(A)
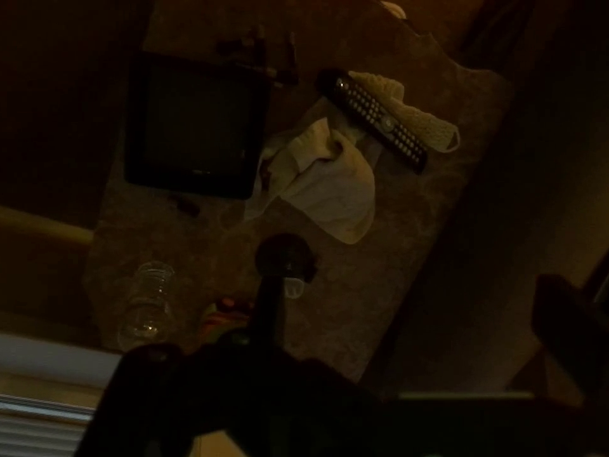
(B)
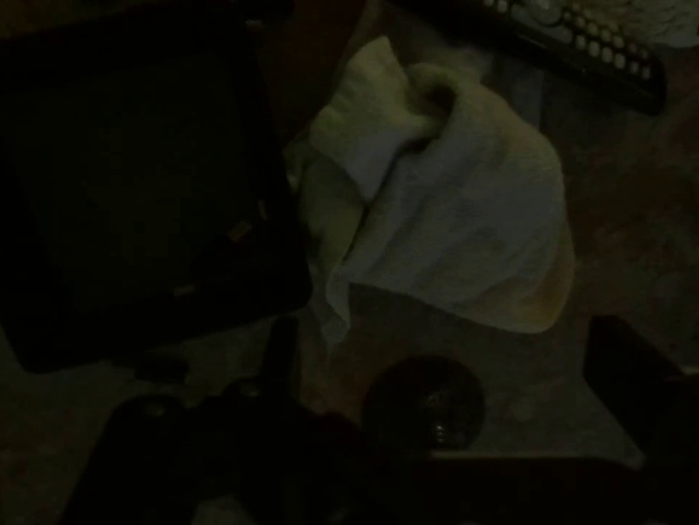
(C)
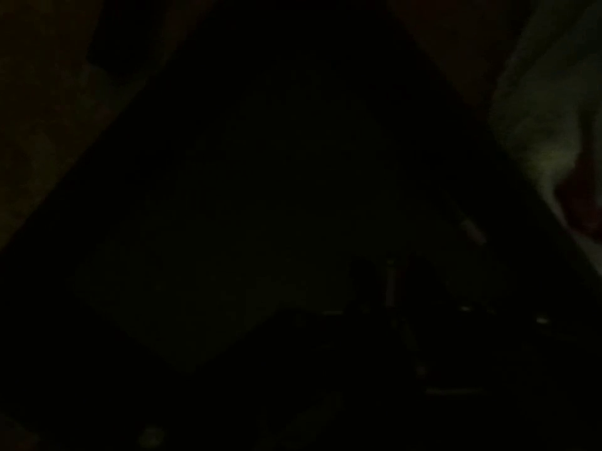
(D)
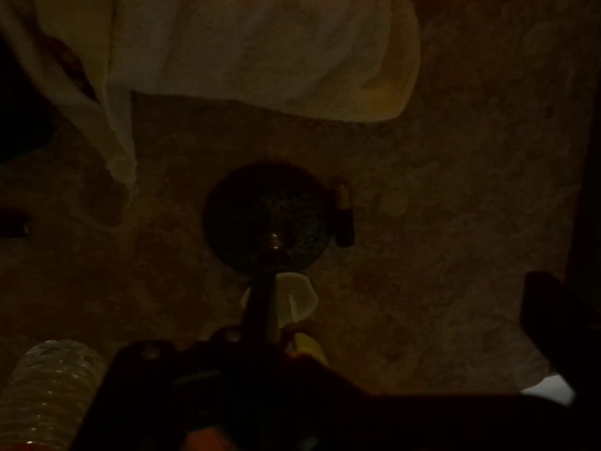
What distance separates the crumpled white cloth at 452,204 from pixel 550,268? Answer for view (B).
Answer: In the real scene, the crumpled white cloth at 452,204 and pixel 550,268 are separated by 108 mm, point to point.
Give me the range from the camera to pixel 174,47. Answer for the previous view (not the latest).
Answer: Seen from the camera, pixel 174,47 lies at a depth of 160 mm.
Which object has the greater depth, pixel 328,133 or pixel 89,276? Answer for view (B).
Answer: Seen from the camera, of pixel 328,133 and pixel 89,276 the further one is pixel 89,276.
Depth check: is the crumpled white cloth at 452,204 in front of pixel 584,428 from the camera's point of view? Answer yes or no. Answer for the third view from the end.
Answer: yes
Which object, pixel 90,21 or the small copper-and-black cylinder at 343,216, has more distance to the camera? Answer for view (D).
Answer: Comparing the small copper-and-black cylinder at 343,216 and pixel 90,21, the more distant object is the small copper-and-black cylinder at 343,216.
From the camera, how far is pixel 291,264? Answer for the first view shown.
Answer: From the lens, pixel 291,264 is about 768 mm away.
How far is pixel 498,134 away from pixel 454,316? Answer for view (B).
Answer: Measured point to point, pixel 498,134 and pixel 454,316 are 151 mm apart.
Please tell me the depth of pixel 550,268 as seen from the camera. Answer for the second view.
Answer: Pixel 550,268 appears at a camera distance of 372 mm.
